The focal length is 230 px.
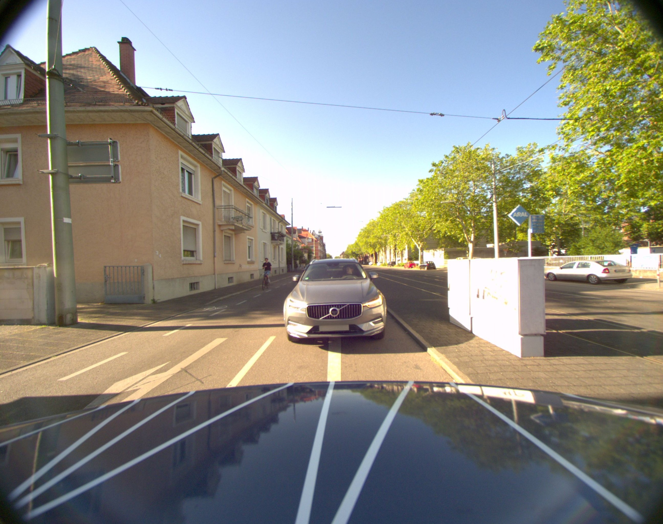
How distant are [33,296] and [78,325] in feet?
3.88

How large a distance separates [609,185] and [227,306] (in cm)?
2103

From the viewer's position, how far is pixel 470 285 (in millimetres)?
4395

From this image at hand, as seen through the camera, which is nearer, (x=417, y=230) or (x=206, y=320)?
(x=206, y=320)

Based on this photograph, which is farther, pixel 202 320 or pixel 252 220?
pixel 252 220

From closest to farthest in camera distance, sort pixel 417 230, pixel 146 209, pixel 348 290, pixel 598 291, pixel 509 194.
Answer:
pixel 348 290 → pixel 146 209 → pixel 598 291 → pixel 509 194 → pixel 417 230

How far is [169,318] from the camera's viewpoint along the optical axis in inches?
303

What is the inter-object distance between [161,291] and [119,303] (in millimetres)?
1345

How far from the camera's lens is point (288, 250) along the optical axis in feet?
125

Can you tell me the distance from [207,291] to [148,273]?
13.7ft

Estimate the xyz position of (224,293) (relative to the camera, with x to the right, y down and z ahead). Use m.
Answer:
(-6.03, 1.61, 12.92)

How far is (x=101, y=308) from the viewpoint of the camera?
29.1ft

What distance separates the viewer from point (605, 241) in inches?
802

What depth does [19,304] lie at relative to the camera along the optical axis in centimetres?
579

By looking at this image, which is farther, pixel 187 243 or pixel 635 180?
pixel 635 180

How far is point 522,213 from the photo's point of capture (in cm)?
2351

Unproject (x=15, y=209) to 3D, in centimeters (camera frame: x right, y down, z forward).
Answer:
(-1257, -218, 921)

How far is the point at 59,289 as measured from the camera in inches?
229

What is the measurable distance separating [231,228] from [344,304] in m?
13.2

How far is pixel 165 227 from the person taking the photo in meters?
10.0

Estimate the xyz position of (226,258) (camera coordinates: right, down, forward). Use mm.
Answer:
(-7300, -442, 15986)

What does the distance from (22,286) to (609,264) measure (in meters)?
25.1

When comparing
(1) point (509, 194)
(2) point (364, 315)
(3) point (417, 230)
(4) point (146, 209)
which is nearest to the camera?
(2) point (364, 315)
